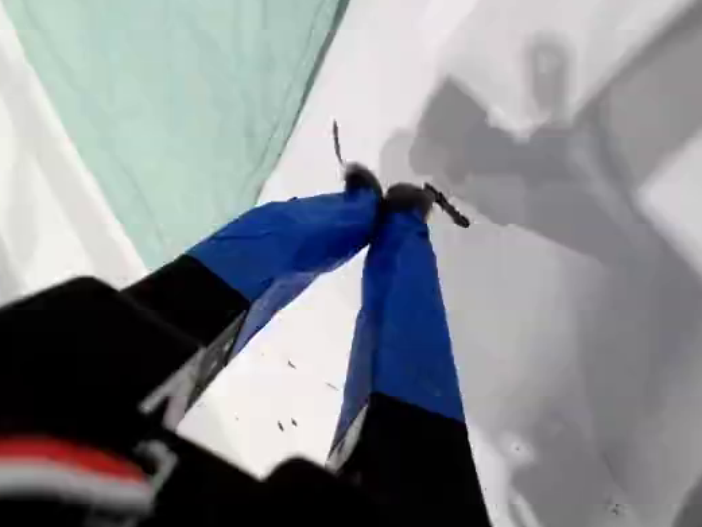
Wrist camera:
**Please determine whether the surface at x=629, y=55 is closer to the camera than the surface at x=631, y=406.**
yep

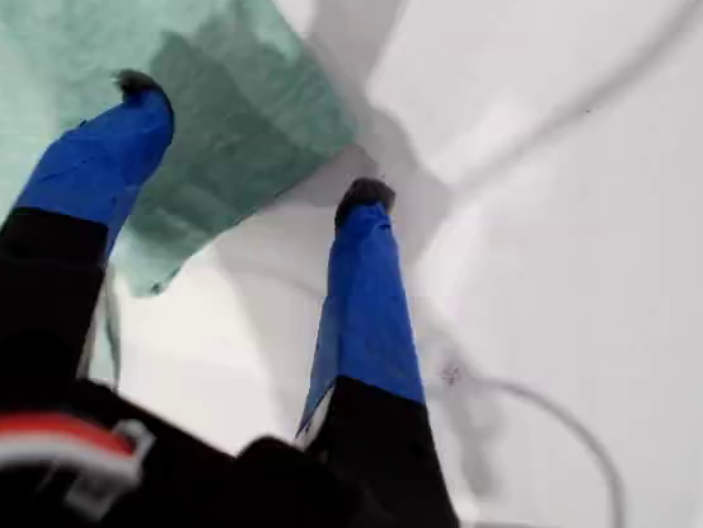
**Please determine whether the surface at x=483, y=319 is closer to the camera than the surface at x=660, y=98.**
nope

